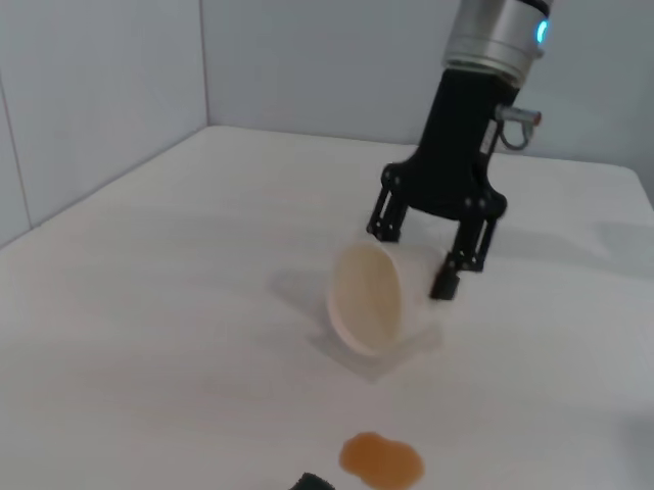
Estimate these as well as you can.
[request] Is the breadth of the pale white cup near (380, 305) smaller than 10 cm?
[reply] yes
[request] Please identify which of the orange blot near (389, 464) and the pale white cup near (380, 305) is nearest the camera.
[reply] orange blot
